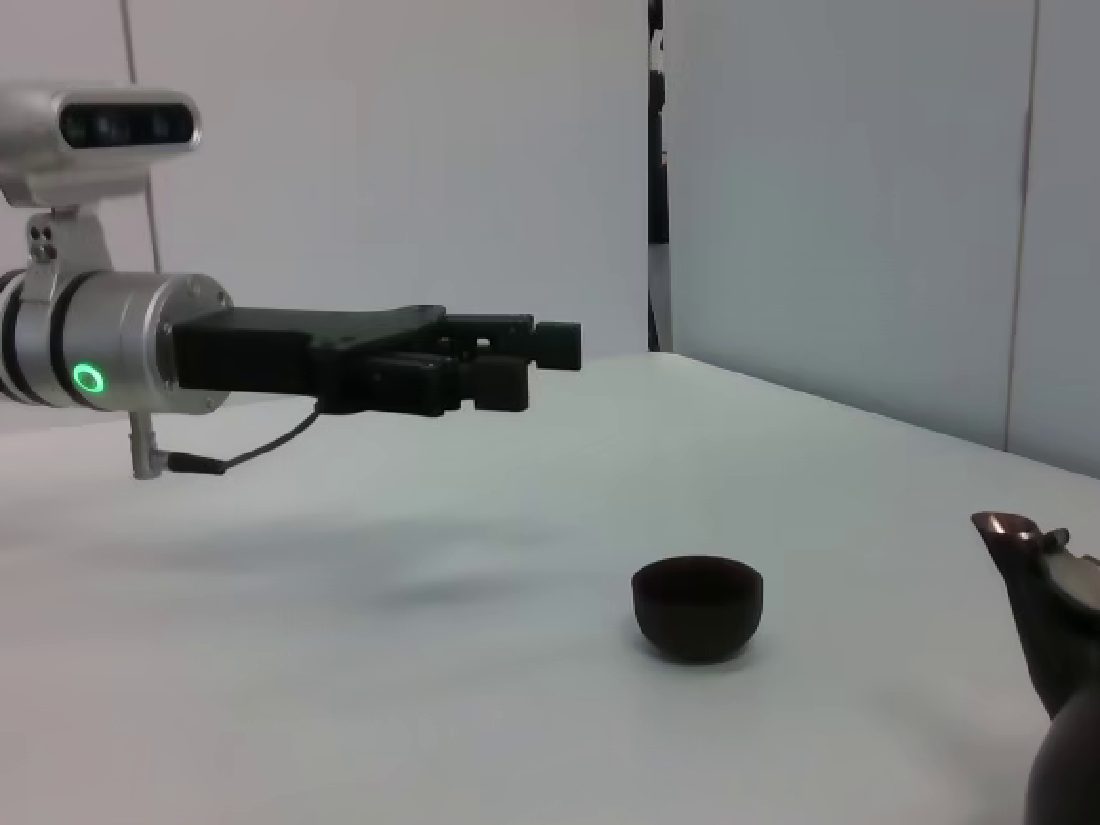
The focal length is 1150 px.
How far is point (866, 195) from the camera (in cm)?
79.4
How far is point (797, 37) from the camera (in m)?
0.827
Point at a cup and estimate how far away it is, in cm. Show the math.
Location: (698, 604)
Edge pixels: (635, 610), (761, 610)
Size in pixels = 761 - 635 = 126 px
Actual size ~ 4.8 cm
Depth = focal length * actual size / size in pixels = 1150 * 4.8 / 126 = 43.8 cm
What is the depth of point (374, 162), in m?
0.861
